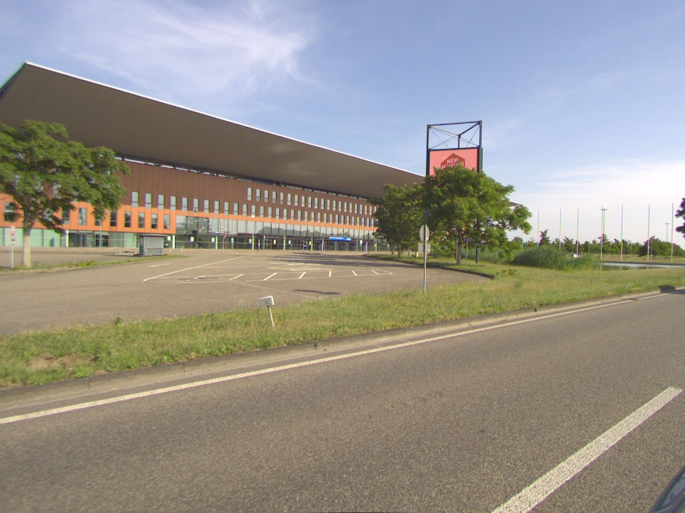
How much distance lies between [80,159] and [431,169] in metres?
33.1

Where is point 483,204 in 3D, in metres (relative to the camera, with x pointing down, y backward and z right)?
(-4.33, -36.14, 12.25)

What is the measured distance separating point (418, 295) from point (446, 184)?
24355 mm

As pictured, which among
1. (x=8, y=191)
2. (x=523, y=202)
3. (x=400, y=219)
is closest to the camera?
(x=8, y=191)

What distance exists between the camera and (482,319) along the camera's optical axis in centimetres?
937

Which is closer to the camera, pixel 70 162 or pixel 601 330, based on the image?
pixel 601 330

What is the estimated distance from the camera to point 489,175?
3877cm

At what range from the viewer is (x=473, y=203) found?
34.9 m

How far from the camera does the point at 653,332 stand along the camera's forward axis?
7.85 meters

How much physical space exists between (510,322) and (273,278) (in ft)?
41.0

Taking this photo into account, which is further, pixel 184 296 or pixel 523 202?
pixel 523 202

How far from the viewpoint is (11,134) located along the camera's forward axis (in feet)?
82.3

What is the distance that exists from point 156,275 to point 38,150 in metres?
10.9

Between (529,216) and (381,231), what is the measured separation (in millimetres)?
33375

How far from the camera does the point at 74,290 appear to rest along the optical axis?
14.3 meters

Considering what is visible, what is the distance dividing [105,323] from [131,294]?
5.18 meters

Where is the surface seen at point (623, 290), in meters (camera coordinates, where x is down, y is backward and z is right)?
(1.20, -15.01, 10.18)

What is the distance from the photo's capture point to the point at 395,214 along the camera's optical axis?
58922 millimetres

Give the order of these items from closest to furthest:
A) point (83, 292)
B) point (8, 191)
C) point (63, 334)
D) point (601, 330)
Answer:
point (63, 334) < point (601, 330) < point (83, 292) < point (8, 191)

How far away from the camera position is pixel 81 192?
24.7 metres

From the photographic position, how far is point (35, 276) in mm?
19941

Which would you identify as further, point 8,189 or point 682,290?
point 8,189

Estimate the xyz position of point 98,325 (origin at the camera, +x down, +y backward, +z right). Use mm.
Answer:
(1169, -7696, -4290)
